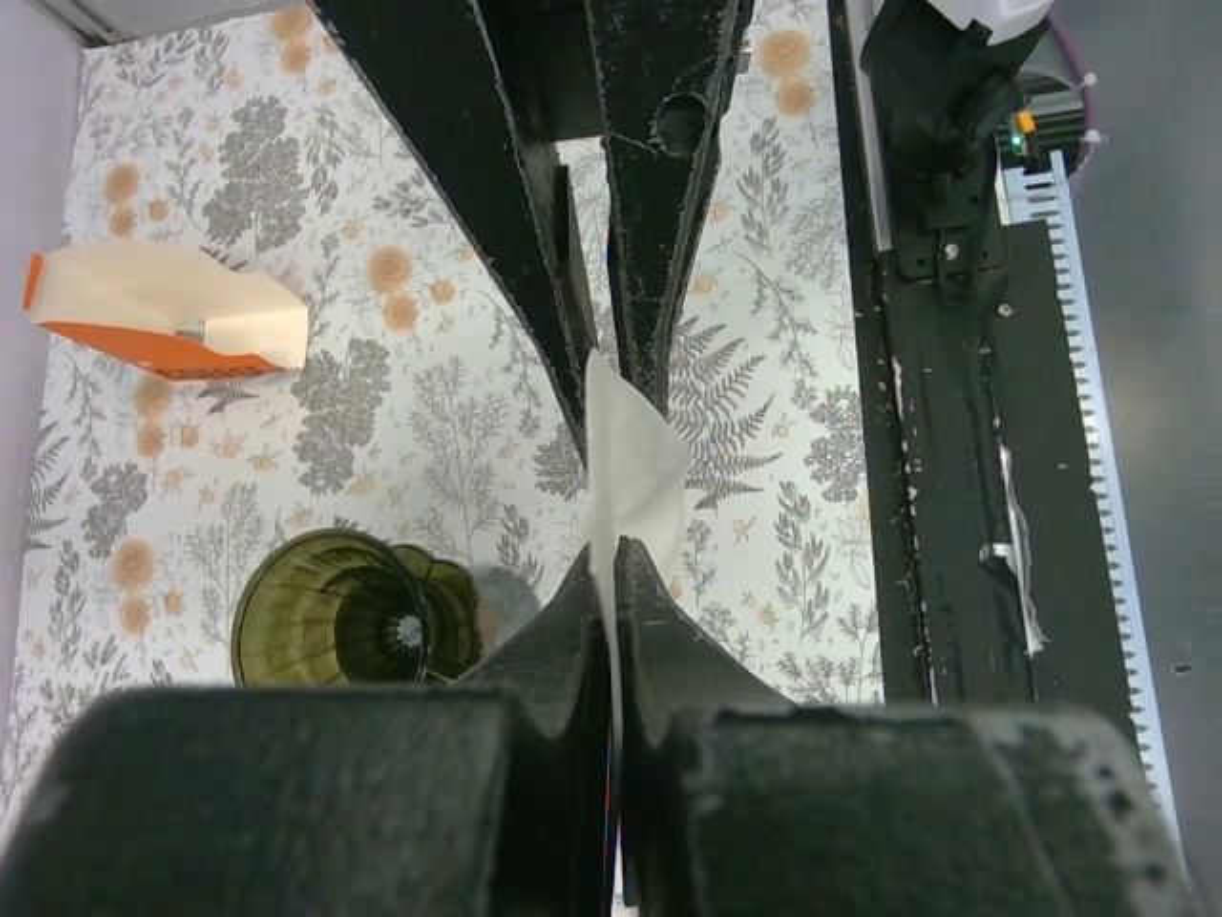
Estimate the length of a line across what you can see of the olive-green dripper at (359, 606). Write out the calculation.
Real size ≈ 12.0 cm
Endpoints: (235, 611), (477, 602)
Size in pixels = √((477 − 235)² + (611 − 602)²) = 242 px
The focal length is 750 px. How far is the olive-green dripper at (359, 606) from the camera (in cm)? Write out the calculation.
Distance = focal length × real size ÷ size in pixels = 750 × 12.0 ÷ 242 = 37.2 cm
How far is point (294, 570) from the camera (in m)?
0.371
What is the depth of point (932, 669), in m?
0.478
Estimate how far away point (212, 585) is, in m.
0.600
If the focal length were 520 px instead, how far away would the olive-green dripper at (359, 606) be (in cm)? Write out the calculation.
Distance = focal length × real size ÷ size in pixels = 520 × 12.0 ÷ 242 = 25.8 cm
